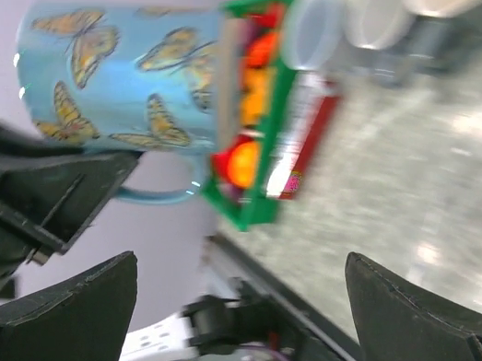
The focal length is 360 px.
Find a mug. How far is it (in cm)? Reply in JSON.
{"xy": [114, 75], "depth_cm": 19.1}
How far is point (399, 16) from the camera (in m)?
0.328
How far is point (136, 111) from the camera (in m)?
0.201
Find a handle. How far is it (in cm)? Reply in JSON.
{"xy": [131, 195], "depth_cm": 26.4}
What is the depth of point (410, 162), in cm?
39.8
